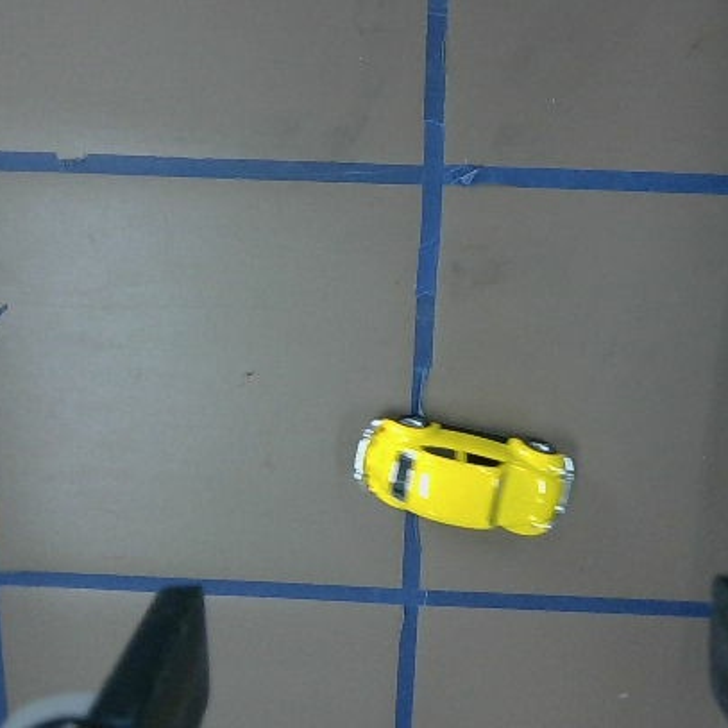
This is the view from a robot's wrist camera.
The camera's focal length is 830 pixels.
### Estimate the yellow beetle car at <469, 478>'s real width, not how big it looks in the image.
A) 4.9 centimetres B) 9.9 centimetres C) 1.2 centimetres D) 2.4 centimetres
A

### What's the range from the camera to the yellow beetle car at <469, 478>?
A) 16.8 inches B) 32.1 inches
A

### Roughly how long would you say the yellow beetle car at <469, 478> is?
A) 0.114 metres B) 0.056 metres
A

